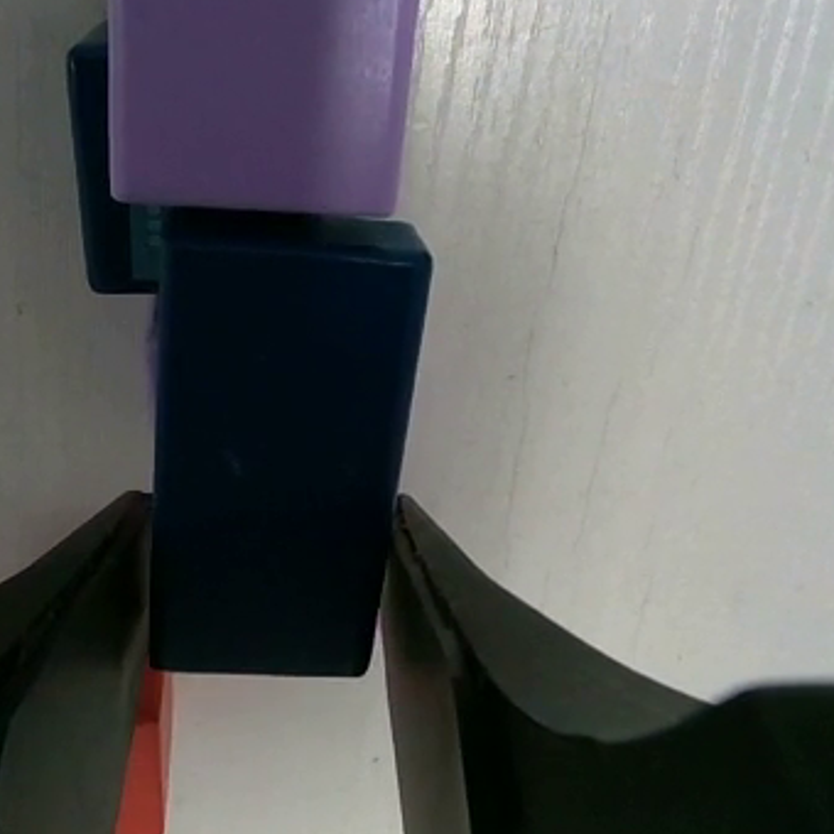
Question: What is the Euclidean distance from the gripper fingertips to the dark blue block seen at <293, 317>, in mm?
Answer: about 51 mm

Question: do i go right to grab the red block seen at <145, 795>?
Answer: no

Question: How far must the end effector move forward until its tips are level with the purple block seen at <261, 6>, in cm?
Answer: about 0.6 cm

